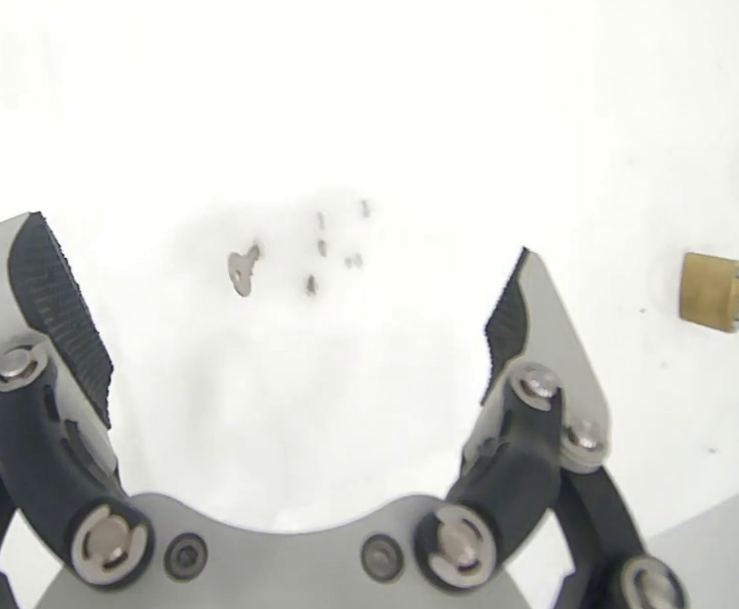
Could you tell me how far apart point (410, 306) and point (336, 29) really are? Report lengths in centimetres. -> 14.2 cm.
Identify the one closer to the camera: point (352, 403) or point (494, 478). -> Point (494, 478).
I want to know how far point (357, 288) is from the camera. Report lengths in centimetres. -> 23.6 cm.
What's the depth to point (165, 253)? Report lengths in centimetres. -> 19.4 cm.
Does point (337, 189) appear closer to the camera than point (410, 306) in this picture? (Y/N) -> Y.
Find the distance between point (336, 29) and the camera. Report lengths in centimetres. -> 19.8 cm.
